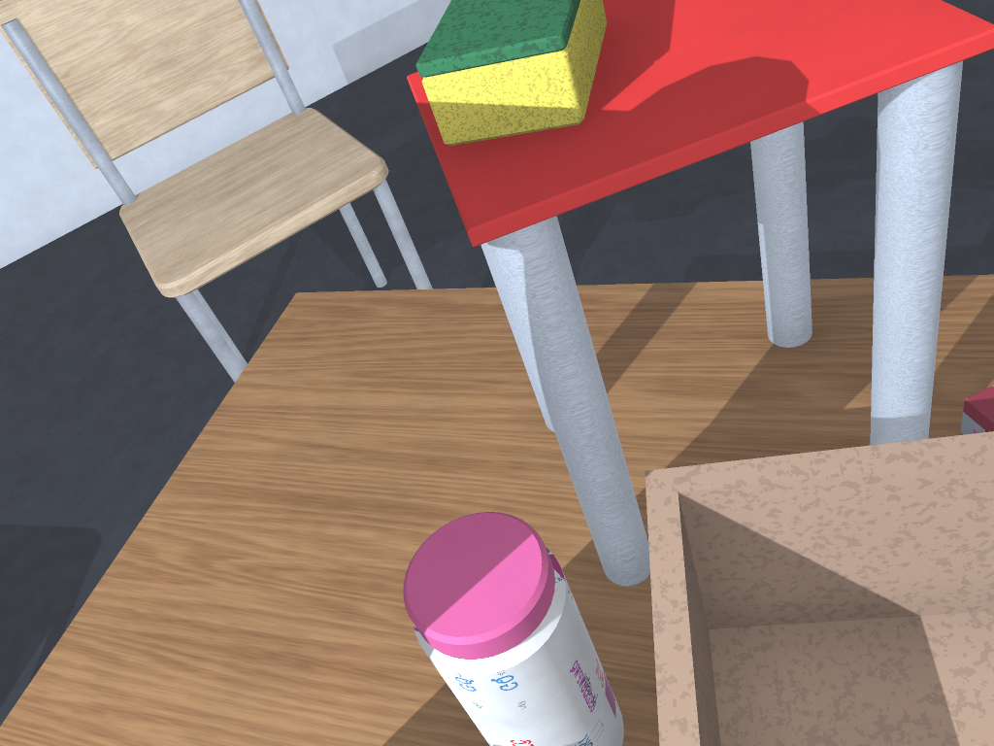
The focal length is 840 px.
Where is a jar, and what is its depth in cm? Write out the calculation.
Pixel: (510, 635)
Opposite edges: (440, 673), (580, 615)
Size in pixels = √((580 − 440)² + (673 − 615)²) = 152 px
Physical size ≈ 5.9 cm
Depth = focal length × physical size ÷ size in pixels = 840 × 5.9 ÷ 152 = 32.6 cm
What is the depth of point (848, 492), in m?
0.349
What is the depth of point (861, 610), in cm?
41.0
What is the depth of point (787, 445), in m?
0.506
